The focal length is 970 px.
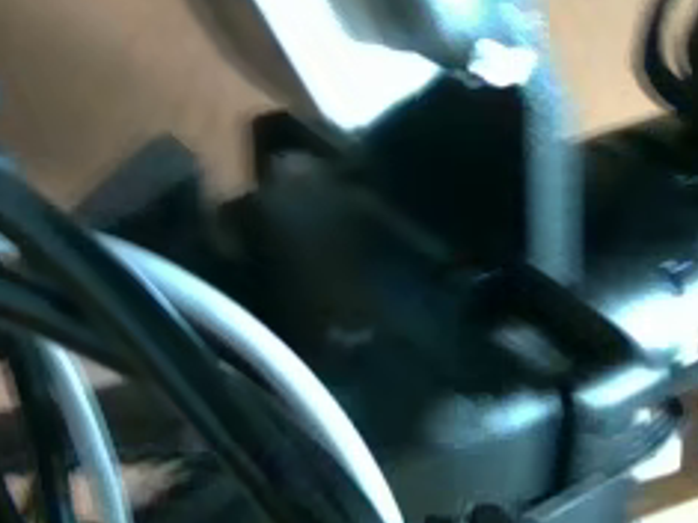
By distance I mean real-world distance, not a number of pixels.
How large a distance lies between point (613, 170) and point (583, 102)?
2.374 ft

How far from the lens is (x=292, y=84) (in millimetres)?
129

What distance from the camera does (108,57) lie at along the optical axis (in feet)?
1.64

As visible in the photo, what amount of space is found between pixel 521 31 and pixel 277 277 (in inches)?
2.11

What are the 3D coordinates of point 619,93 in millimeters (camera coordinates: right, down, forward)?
(246, -152, 856)

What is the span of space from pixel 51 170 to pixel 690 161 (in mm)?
329

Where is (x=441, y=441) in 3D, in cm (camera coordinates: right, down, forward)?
(1.1, 2.2, 11.8)

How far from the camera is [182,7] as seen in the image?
22.50 inches

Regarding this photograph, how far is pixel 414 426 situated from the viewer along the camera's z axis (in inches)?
4.72

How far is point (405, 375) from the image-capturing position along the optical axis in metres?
0.13

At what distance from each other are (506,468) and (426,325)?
22 millimetres

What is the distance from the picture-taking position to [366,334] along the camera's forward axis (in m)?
0.13

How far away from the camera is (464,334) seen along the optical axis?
0.436 ft

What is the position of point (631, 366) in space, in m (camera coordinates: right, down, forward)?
(0.039, 0.014, 0.130)

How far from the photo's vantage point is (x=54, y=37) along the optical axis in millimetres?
470

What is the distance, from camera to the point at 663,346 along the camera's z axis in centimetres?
16.2

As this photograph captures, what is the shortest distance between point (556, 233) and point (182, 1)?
471mm
